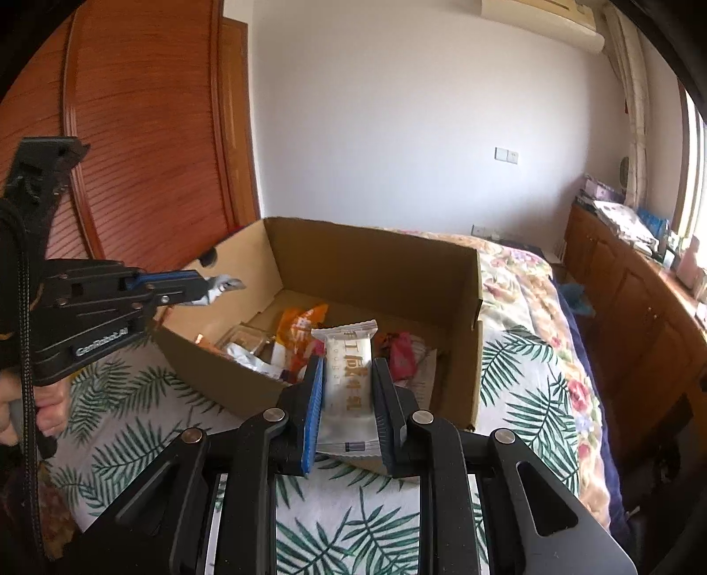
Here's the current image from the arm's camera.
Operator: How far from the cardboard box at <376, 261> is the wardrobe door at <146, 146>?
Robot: About 93.1 cm.
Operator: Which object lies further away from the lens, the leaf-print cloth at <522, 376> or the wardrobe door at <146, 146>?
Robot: The wardrobe door is further away.
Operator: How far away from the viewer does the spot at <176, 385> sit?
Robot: The depth is 27.7 cm.
